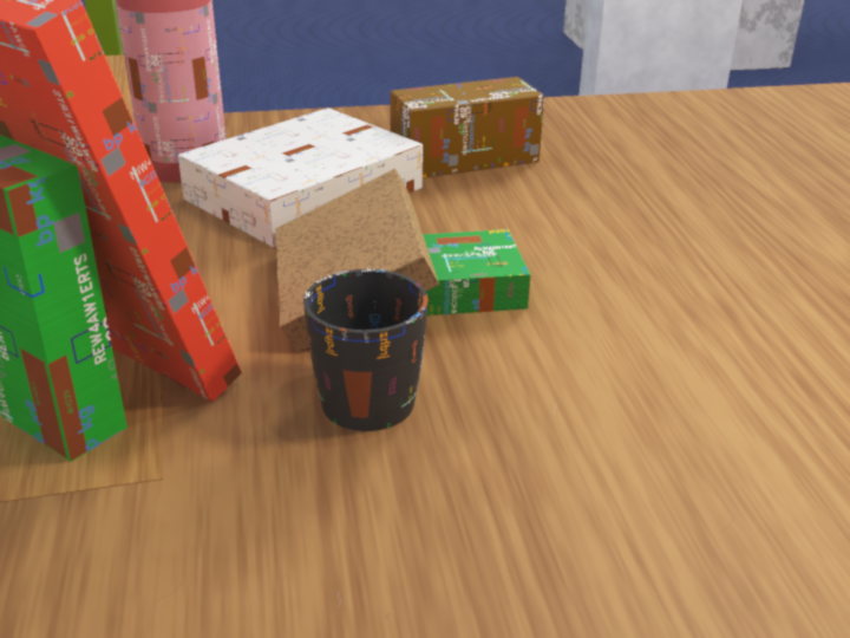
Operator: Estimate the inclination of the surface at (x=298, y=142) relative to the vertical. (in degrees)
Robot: 90°
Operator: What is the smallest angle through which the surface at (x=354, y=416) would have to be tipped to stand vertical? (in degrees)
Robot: 8°
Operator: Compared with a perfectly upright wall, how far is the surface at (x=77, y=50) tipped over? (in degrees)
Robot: 0°
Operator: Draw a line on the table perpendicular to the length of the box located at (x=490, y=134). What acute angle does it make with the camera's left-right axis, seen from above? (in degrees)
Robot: 69°
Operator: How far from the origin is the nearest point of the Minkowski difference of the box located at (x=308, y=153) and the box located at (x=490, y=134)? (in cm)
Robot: 0.4 cm
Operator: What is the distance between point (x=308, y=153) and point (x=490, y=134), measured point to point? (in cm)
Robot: 13.8 cm
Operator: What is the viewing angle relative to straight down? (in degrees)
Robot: 58°
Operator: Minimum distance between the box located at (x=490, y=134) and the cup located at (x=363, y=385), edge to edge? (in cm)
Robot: 23.9 cm
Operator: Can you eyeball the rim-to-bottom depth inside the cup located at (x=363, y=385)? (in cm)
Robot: 5.5 cm
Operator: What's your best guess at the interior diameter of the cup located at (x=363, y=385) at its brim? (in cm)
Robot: 5.2 cm
